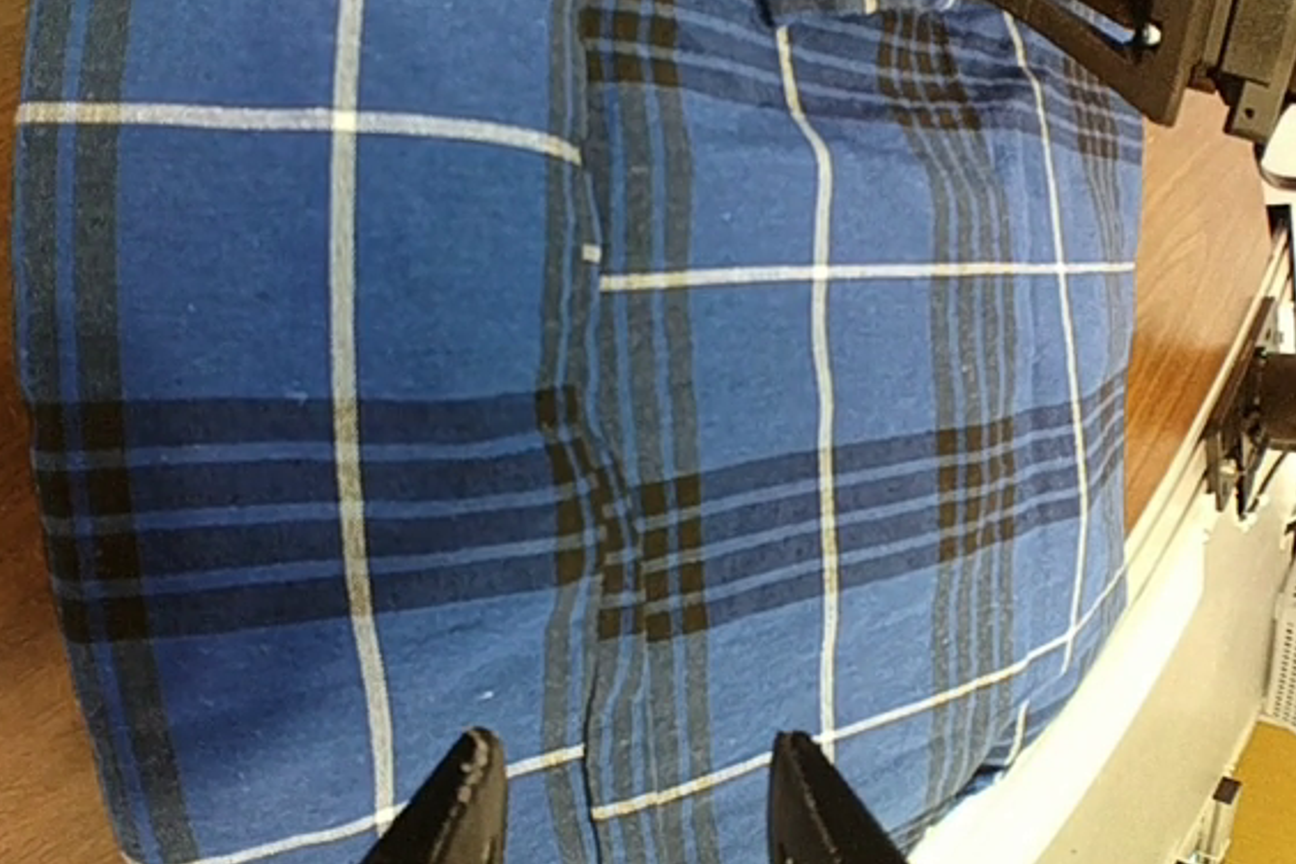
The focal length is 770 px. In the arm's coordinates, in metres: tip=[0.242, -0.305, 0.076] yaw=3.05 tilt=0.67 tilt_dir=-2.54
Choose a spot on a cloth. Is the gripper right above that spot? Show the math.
Cloth: pixel (575, 304)
Where the gripper would land: (496, 650)
Offset right in the image ≈ 0.017 m
Offset up in the image ≈ 0.064 m
Image right, in the arm's axes = (cos(yaw), sin(yaw)) = (cos(3.05), sin(3.05)) = (-0.996, 0.091)
Image up, in the arm's axes = (-sin(yaw), cos(yaw)) = (-0.091, -0.996)
Move = offset right × image right + offset up × image up = 0.017 × (-0.996, 0.091) + 0.064 × (-0.091, -0.996) = (-0.023, -0.062) m
Goal = tip + move = (0.242, -0.305) + (-0.023, -0.062) = (0.219, -0.367) m
Length of the move = √((-0.023)² + (-0.062)²) = 0.066 m
Lined up (within 0.02 m)? 0.066 ≥ 0.02, so no
